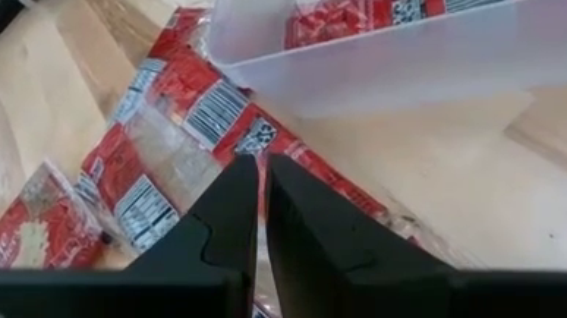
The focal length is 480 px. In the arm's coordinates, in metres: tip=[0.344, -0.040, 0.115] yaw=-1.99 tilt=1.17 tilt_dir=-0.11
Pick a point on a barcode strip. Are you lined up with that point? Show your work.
Barcode strip: pixel (219, 107)
Where the gripper would land if lowered vertically: (426, 306)
Error right in the image: about -0.068 m
Error up in the image: about 0.102 m
Image right, in the arm's axes = (cos(yaw), sin(yaw)) = (cos(-1.99), sin(-1.99)) = (-0.407, -0.913)
Image up, in the arm's axes = (-sin(yaw), cos(yaw)) = (0.913, -0.407)
Move = error right * image right + error up * image up = -0.068 * (-0.407, -0.913) + 0.102 * (0.913, -0.407) = (0.121, 0.021) m
Goal = tip + move = (0.344, -0.040) + (0.121, 0.021) = (0.465, -0.019) m
Length of the move = sqrt(0.121^2 + 0.021^2) = 0.123 m
Lined up (within 0.02 m)? 0.123 >= 0.02, so no
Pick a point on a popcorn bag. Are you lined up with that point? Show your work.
Popcorn bag: pixel (46, 236)
Where the gripper would land if lowered vertically: (426, 306)
Error right in the image: about -0.218 m
Error up in the image: about 0.075 m
Image right, in the arm's axes = (cos(yaw), sin(yaw)) = (cos(-1.99), sin(-1.99)) = (-0.407, -0.913)
Image up, in the arm's axes = (-sin(yaw), cos(yaw)) = (0.913, -0.407)
Move = error right * image right + error up * image up = -0.218 * (-0.407, -0.913) + 0.075 * (0.913, -0.407) = (0.157, 0.169) m
Goal = tip + move = (0.344, -0.040) + (0.157, 0.169) = (0.501, 0.129) m
Length of the move = sqrt(0.157^2 + 0.169^2) = 0.231 m
Lined up (within 0.02 m)? 0.231 >= 0.02, so no
